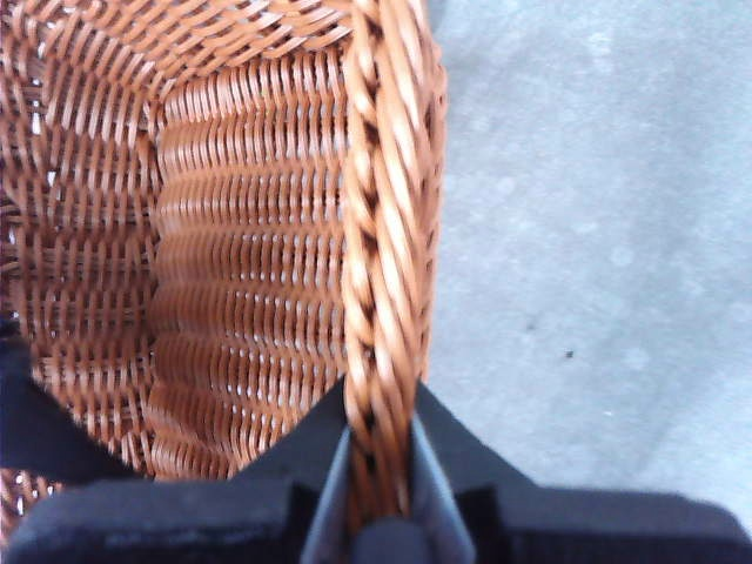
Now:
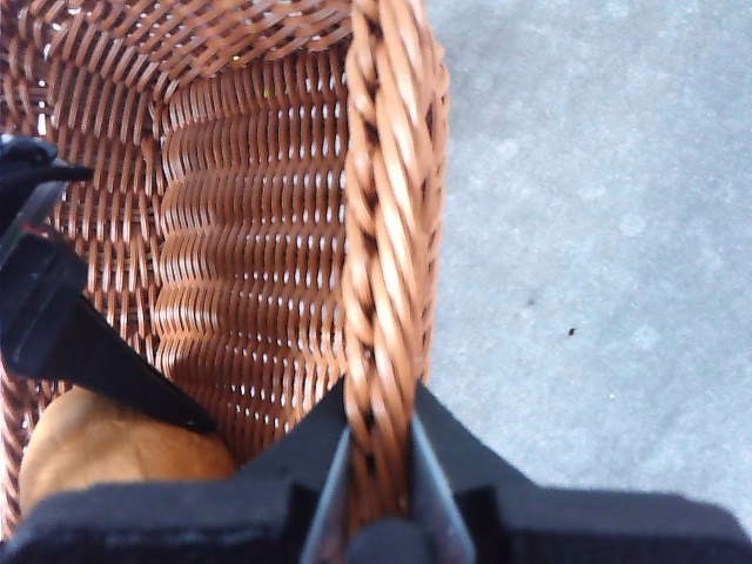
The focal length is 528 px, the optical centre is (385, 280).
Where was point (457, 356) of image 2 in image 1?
[461, 380]
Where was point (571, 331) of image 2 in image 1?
[569, 354]
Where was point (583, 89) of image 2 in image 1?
[574, 135]
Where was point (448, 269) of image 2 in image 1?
[451, 296]
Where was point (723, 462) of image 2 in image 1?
[709, 471]
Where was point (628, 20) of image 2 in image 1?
[612, 75]
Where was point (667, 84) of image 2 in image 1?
[648, 132]
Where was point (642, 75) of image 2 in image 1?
[626, 124]
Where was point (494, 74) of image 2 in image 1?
[491, 118]
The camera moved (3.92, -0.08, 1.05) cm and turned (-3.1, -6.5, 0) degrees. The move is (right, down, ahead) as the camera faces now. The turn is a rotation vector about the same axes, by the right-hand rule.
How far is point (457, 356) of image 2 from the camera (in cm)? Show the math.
Match in image 1: (461, 380)
Lens distortion: small
Corrected for the turn = (461, 380) rotated by (3.1, 6.5, 0) degrees = (522, 353)
Shift in x = 522 − 457 = 65 px
Pixels from centre = 522 − 385 = 137 px
Depth = (focal length × move right − pixels from centre × move ahead) ÷ shift = (528 × 3.92 − 137 × 1.05) ÷ 65 = (2069.76 − 143.85) ÷ 65 = 1925.91 ÷ 65 = 29.6 cm
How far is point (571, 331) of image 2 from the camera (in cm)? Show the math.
Match in image 1: (569, 354)
Lens distortion: small
Corrected for the turn = (569, 354) rotated by (3.1, 6.5, 0) degrees = (638, 328)
Shift in x = 638 − 571 = 67 px
Pixels from centre = 638 − 385 = 253 px
Depth = (focal length × move right − pixels from centre × move ahead) ÷ shift = (528 × 3.92 − 253 × 1.05) ÷ 67 = (2069.76 − 265.65) ÷ 67 = 1804.11 ÷ 67 = 26.9 cm
